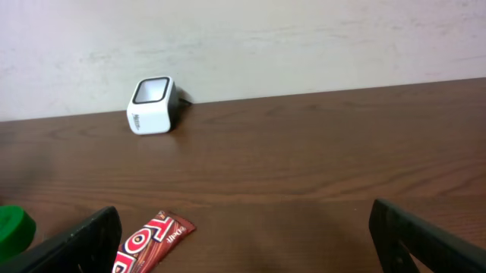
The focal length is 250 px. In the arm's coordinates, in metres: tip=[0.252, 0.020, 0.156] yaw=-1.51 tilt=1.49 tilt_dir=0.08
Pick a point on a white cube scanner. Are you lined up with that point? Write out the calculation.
White cube scanner: at (153, 110)
Spot straight below the gripper: below the picture
Gap right in the picture ≈ -0.184 m
Gap up in the picture ≈ 0.364 m
Picture right, in the arm's axes = (cos(yaw), sin(yaw)) = (cos(-1.51), sin(-1.51)) = (0.061, -0.998)
Picture up, in the arm's axes = (-sin(yaw), cos(yaw)) = (0.998, 0.061)
Move = gap right × picture right + gap up × picture up = -0.184 × (0.061, -0.998) + 0.364 × (0.998, 0.061) = (0.352, 0.206) m
Goal = tip + move = (0.252, 0.020) + (0.352, 0.206) = (0.604, 0.226) m
Length of the move = √(0.352² + 0.206²) = 0.408 m
Lined up (within 0.02 m)? 0.408 ≥ 0.02, so no
